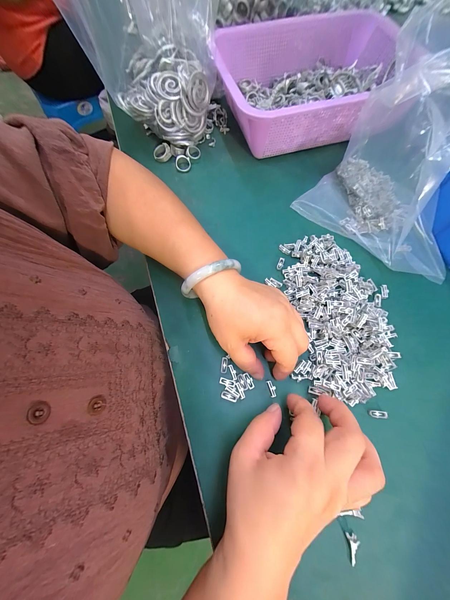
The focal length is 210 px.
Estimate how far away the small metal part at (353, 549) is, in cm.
17.6
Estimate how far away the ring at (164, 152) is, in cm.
33.8
